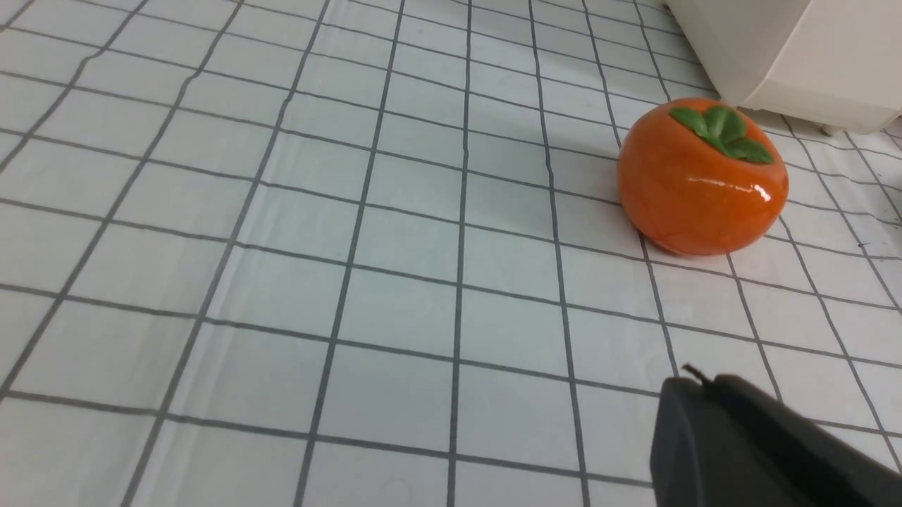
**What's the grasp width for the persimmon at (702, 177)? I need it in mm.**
Somewhere near 77 mm.

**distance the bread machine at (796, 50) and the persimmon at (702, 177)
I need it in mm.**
approx 162 mm

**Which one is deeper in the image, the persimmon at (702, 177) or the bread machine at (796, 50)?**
The bread machine sits farther back.

